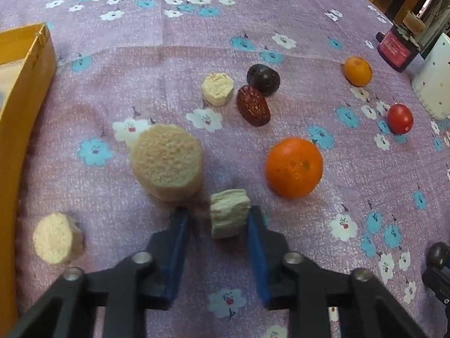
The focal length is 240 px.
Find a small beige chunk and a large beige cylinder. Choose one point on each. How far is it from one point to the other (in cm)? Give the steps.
Small beige chunk: pixel (229, 212), depth ≈ 11.3 cm
Large beige cylinder: pixel (167, 162), depth ≈ 11.2 cm
Offset across the image ≈ 3.9 cm
Depth offset = 11.3 - 11.2 = 0.1 cm
Distance = sqrt(offset across the image^2 + depth offset^2) = sqrt(3.9^2 + 0.1^2) = 3.9 cm
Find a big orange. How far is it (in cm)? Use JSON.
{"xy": [294, 167], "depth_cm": 12.3}
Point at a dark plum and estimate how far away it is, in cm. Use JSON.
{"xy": [263, 80], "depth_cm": 16.0}
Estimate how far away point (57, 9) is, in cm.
20.5
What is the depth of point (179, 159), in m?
0.113
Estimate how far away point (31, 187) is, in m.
0.116
